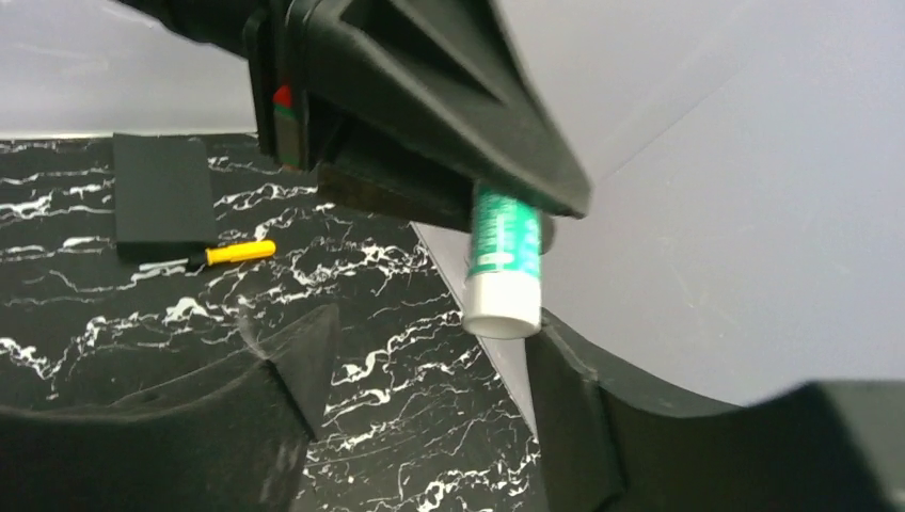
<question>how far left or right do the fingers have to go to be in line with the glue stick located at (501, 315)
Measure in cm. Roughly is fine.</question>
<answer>right 2</answer>
